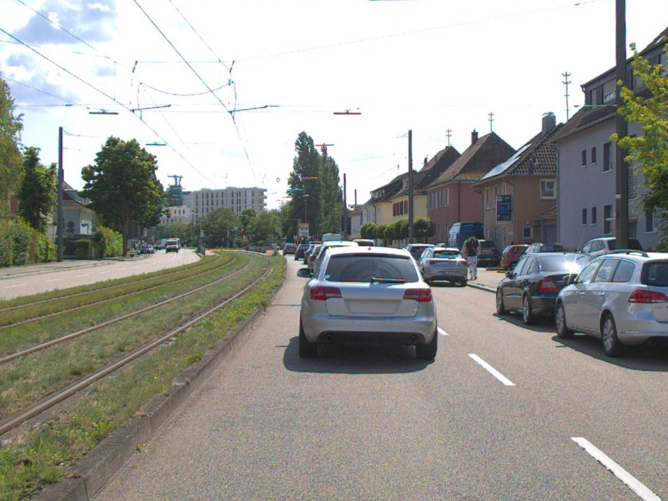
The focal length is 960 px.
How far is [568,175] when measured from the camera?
163ft

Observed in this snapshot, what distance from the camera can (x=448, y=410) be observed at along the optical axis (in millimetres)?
8931

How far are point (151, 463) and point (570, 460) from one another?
2968mm

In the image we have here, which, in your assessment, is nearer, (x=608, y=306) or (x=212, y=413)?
(x=212, y=413)

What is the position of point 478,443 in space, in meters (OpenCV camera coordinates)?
(1.12, 1.42, 7.40)

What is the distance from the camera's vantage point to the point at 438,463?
6606 mm

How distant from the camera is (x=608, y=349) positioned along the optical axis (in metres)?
13.9

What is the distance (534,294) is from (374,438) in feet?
38.7

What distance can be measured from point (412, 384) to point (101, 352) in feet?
13.2

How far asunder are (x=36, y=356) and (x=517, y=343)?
738 centimetres

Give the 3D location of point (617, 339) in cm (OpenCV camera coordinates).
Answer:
(404, 121, 1359)

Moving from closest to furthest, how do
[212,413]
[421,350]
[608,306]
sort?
[212,413] < [421,350] < [608,306]

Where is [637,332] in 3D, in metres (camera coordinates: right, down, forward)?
(4.18, 1.07, 13.09)

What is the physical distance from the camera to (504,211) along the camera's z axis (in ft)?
205

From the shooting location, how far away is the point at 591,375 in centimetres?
1141

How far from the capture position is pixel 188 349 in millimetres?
11972

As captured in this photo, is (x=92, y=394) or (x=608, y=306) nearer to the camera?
(x=92, y=394)

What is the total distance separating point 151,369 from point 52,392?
4.36ft

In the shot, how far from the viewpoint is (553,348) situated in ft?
48.2

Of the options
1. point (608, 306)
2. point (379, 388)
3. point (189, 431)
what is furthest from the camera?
point (608, 306)

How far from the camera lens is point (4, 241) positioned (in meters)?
63.0

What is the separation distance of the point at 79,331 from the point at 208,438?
317 inches

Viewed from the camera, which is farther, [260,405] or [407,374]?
[407,374]
